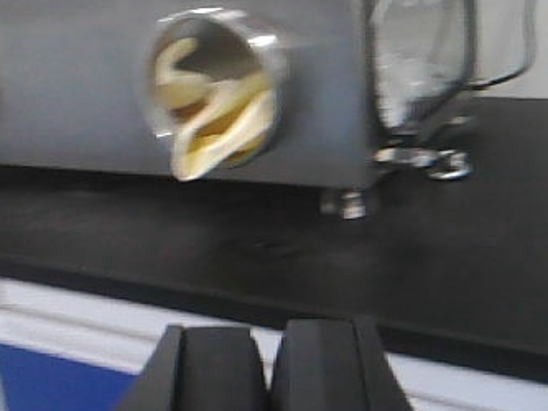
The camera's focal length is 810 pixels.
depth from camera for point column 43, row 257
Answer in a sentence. Looking through the camera, point column 43, row 257 is about 72.5 centimetres away.
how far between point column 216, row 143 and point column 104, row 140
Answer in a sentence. The 3D distance between point column 216, row 143 and point column 104, row 140 comes to 17.6 centimetres.
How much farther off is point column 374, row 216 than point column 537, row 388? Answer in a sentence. Subtracting the depth of point column 537, row 388 from that of point column 374, row 216 gives 22.6 centimetres.
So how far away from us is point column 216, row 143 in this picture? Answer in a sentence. From where the picture was taken, point column 216, row 143 is about 71.0 centimetres away.
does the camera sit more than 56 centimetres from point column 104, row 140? yep
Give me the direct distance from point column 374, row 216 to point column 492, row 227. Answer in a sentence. distance from point column 374, row 216 to point column 492, row 227 is roughly 10.6 centimetres
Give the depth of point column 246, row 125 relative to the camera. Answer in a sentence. In camera coordinates, point column 246, row 125 has a depth of 71.2 centimetres.
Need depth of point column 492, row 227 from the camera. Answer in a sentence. The scene depth at point column 492, row 227 is 70.4 centimetres.
